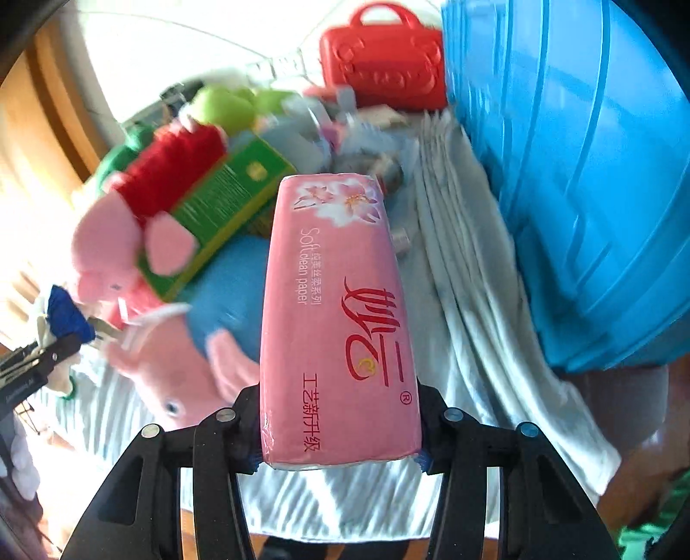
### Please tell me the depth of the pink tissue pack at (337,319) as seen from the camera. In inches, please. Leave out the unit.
3.3

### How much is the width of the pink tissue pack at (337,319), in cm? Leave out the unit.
4.8

